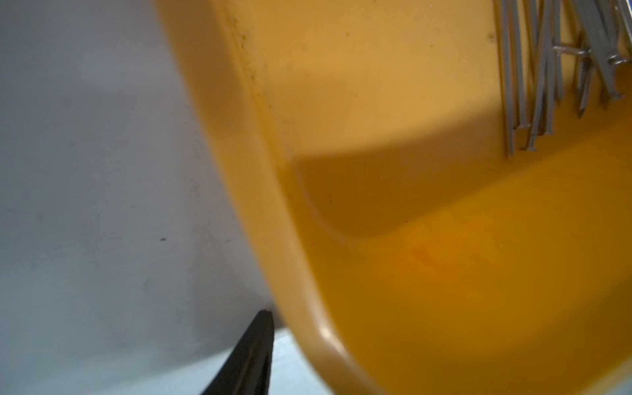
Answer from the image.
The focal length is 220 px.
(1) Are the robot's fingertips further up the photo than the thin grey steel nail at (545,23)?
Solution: no
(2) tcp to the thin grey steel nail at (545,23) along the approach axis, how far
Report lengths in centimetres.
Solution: 6.5 cm
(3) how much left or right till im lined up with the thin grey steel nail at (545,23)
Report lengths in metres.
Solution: 0.111 m right
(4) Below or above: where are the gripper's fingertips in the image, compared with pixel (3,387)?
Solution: above
